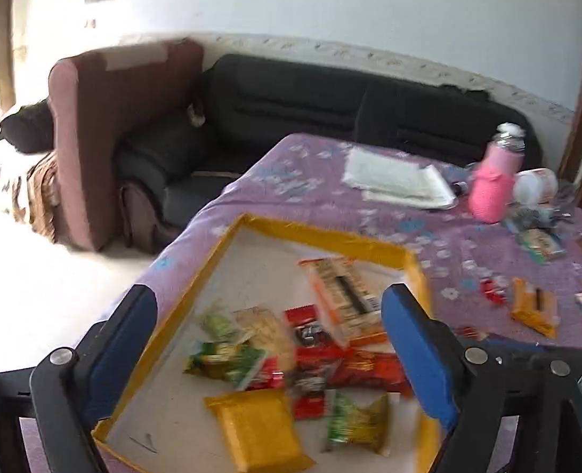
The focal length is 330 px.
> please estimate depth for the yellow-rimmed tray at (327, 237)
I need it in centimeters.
40
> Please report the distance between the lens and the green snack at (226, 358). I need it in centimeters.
25
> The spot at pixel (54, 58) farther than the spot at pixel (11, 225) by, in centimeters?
51
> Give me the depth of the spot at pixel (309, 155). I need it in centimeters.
69
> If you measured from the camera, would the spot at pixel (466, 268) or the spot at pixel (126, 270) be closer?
spot at pixel (466, 268)
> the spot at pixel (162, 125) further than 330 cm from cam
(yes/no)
no
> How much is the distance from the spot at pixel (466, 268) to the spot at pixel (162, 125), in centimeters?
140
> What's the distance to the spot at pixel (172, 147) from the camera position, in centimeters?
129
